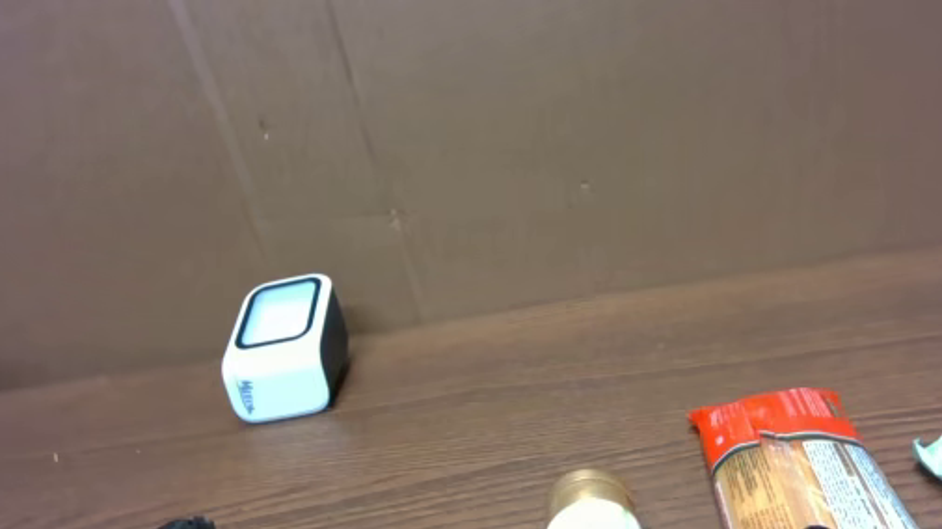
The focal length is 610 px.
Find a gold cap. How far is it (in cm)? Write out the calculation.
Location: (587, 483)
Opposite edges: (549, 495), (625, 488)
Span in the image = √((625 - 549)² + (495 - 488)²) = 76 px
Real span ≈ 3.8 cm
Depth = focal length · real span / span in the image = 610 · 3.8 / 76 = 30.5 cm
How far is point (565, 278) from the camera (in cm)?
62.0
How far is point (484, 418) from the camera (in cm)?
46.7
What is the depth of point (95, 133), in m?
0.593
